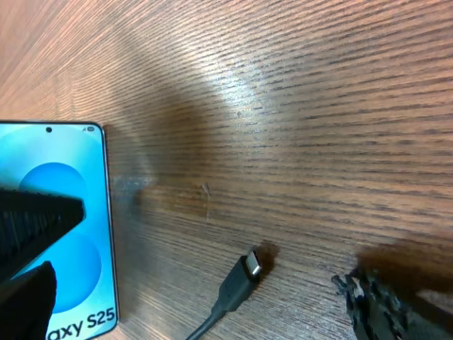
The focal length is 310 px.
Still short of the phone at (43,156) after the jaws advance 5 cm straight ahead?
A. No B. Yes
B.

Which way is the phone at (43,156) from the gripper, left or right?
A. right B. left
B.

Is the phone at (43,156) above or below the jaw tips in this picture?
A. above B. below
A.

